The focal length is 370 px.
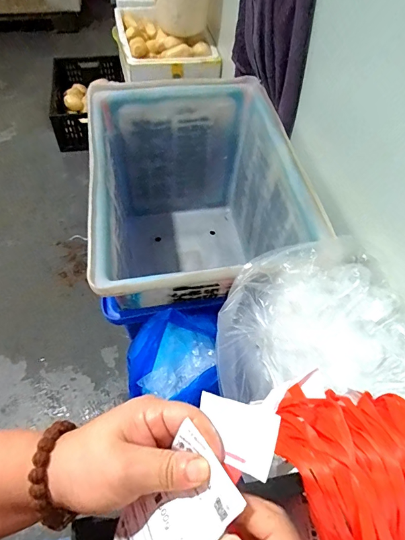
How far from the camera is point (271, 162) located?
1151 mm

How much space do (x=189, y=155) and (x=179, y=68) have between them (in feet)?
1.91

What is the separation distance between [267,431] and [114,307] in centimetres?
71.6

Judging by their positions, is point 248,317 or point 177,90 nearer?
point 248,317

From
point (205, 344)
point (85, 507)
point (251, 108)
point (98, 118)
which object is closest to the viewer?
point (85, 507)

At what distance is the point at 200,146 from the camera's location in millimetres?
1433

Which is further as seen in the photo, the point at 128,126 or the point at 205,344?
the point at 128,126

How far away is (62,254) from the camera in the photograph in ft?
5.60

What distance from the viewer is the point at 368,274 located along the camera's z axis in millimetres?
768

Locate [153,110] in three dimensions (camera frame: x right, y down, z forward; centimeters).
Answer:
(-16.8, -54.3, 126.0)

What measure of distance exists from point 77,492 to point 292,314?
24.45 inches

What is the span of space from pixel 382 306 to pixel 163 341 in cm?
47.1

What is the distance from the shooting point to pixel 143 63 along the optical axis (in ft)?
5.55

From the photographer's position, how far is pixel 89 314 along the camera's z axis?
1514mm

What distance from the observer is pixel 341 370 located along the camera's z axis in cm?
71.2

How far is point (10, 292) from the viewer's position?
1574 mm

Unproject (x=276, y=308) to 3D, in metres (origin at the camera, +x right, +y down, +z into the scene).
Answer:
(0.151, 0.079, 0.755)

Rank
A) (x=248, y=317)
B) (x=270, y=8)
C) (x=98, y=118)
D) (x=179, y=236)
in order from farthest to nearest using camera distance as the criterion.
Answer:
(x=179, y=236)
(x=98, y=118)
(x=270, y=8)
(x=248, y=317)

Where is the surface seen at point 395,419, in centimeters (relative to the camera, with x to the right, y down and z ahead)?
(18.9, 14.6, 36.1)

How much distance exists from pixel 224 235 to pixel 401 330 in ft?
3.23

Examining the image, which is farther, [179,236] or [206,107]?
[179,236]

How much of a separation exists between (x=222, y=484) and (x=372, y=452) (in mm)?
175

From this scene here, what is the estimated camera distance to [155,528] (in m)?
0.24
